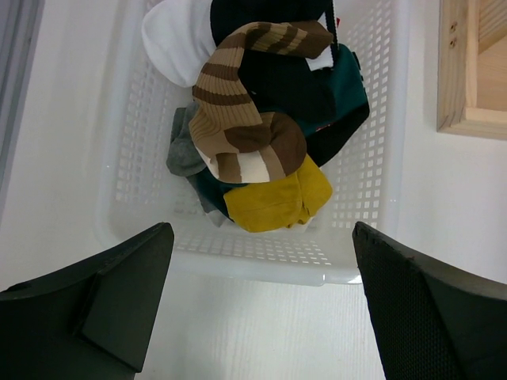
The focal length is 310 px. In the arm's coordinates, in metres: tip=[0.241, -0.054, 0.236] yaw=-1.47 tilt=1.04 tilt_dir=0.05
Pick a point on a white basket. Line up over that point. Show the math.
White basket: pixel (141, 195)
Where the gripper would land: (247, 236)
Offset right in the image ~ -0.109 m
Offset up in the image ~ 0.039 m
Image right, in the arm's axes = (cos(yaw), sin(yaw)) = (cos(-1.47), sin(-1.47)) = (0.101, -0.995)
Image up, in the arm's axes = (-sin(yaw), cos(yaw)) = (0.995, 0.101)
Move = offset right * image right + offset up * image up = -0.109 * (0.101, -0.995) + 0.039 * (0.995, 0.101) = (0.028, 0.112) m
Goal = tip + move = (0.241, -0.054) + (0.028, 0.112) = (0.269, 0.058) m
Distance to move = sqrt(0.028**2 + 0.112**2) = 0.115 m
Already lined up (within 0.02 m)? 0.115 >= 0.02, so no
